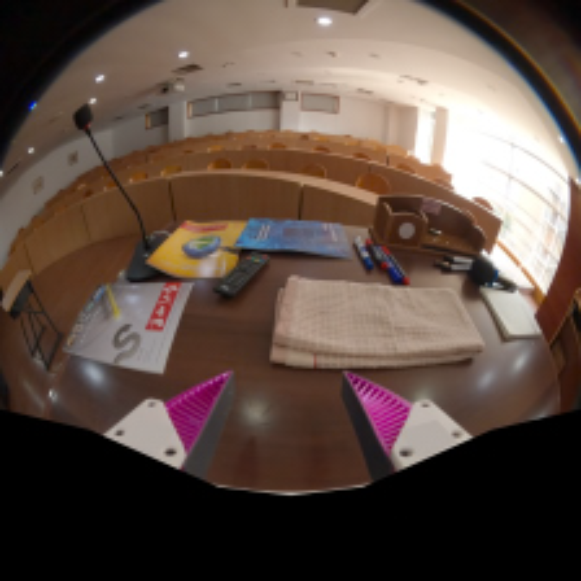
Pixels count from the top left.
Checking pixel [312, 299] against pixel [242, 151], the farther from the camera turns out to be pixel [242, 151].
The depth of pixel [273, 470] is 19 cm.
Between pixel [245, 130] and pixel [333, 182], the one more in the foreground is pixel [333, 182].
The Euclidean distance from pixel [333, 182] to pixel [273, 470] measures 210 cm.
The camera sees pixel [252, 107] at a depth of 506 cm.
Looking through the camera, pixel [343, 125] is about 535 cm away.
